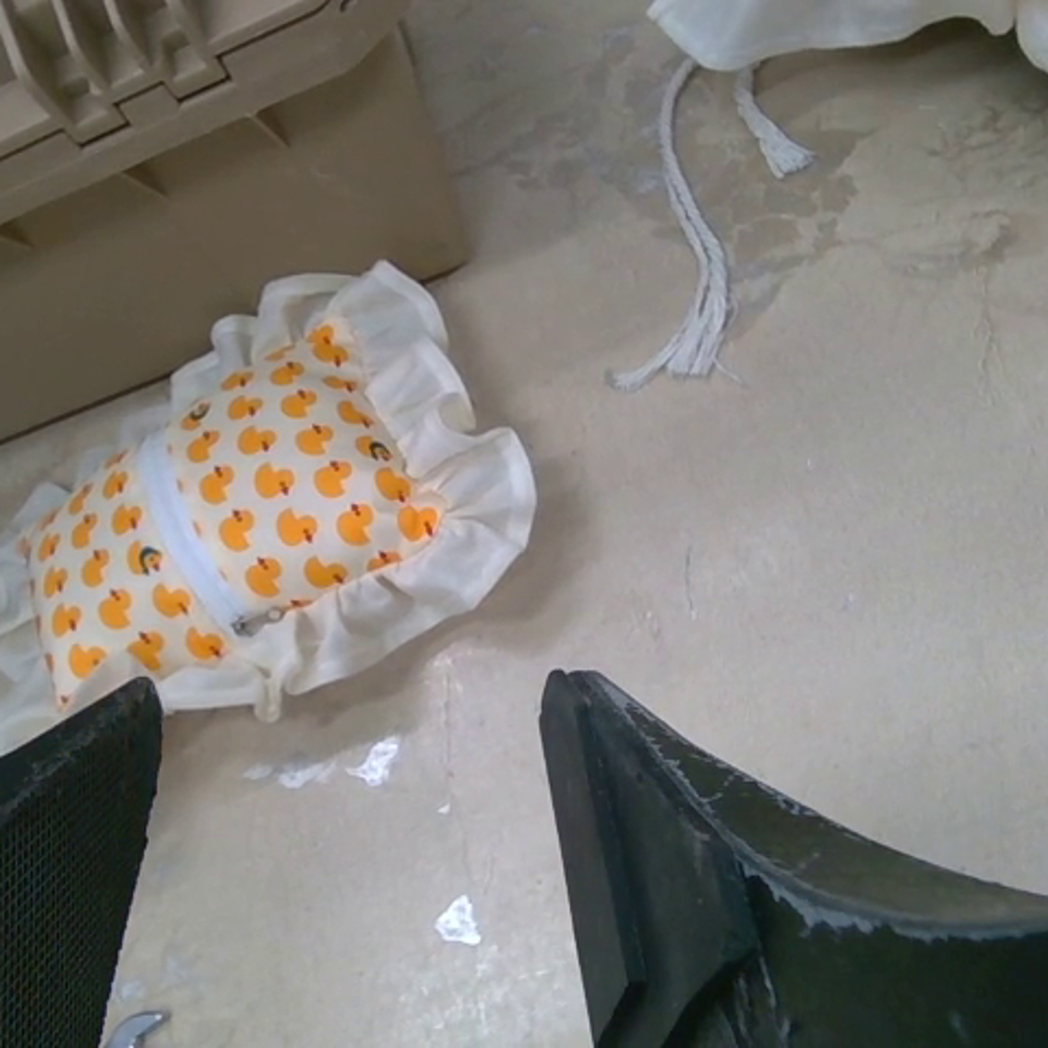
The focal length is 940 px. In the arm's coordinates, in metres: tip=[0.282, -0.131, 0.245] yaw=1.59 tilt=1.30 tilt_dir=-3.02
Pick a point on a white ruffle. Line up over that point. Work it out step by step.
White ruffle: pixel (337, 634)
Where the gripper would land: (606, 849)
Error right in the image ≈ -0.089 m
Error up in the image ≈ 0.078 m
Image right, in the arm's axes = (cos(yaw), sin(yaw)) = (cos(1.59), sin(1.59)) = (-0.019, 1.000)
Image up, in the arm's axes = (-sin(yaw), cos(yaw)) = (-1.000, -0.019)
Move = error right × image right + error up × image up = -0.089 × (-0.019, 1.000) + 0.078 × (-1.000, -0.019) = (-0.076, -0.090) m
Goal = tip + move = (0.282, -0.131) + (-0.076, -0.090) = (0.206, -0.221) m
Length of the move = √((-0.076)² + (-0.090)²) = 0.118 m
Lined up before moving (within 0.02 m)? 0.118 ≥ 0.02, so no
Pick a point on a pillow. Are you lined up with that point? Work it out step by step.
Pillow: pixel (304, 522)
Where the gripper would land: (606, 849)
Error right in the image ≈ -0.098 m
Error up in the image ≈ 0.120 m
Image right, in the arm's axes = (cos(yaw), sin(yaw)) = (cos(1.59), sin(1.59)) = (-0.019, 1.000)
Image up, in the arm's axes = (-sin(yaw), cos(yaw)) = (-1.000, -0.019)
Move = error right × image right + error up × image up = -0.098 × (-0.019, 1.000) + 0.120 × (-1.000, -0.019) = (-0.118, -0.100) m
Goal = tip + move = (0.282, -0.131) + (-0.118, -0.100) = (0.164, -0.231) m
Length of the move = √((-0.118)² + (-0.100)²) = 0.155 m
Lined up (within 0.02 m)? 0.155 ≥ 0.02, so no
